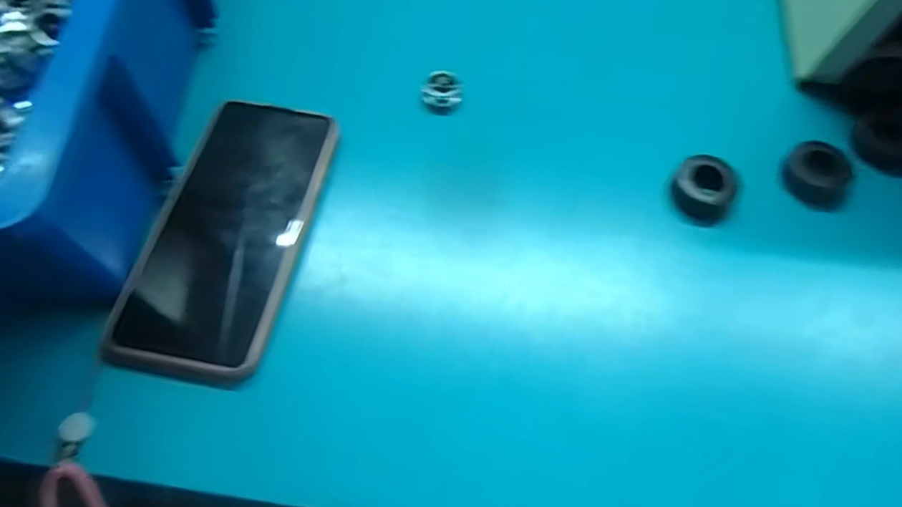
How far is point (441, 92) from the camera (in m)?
0.377
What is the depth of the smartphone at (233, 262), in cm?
32.6
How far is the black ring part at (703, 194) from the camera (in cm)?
34.7
